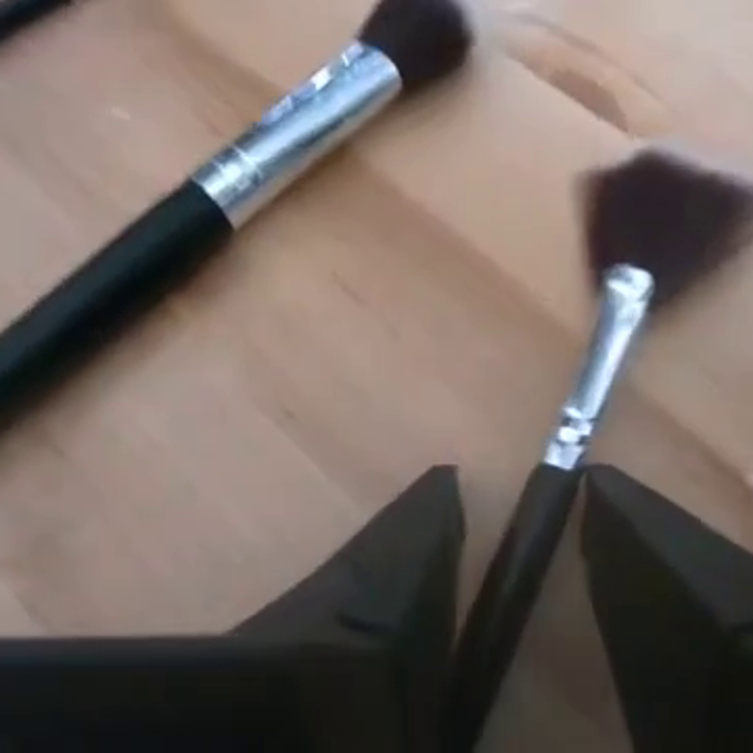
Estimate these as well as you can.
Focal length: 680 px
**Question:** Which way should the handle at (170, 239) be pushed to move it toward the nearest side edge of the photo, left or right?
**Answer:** Left.

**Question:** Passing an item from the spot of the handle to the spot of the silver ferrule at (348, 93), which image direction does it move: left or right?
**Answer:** Right.

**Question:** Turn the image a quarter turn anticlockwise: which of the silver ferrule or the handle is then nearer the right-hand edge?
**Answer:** The handle.

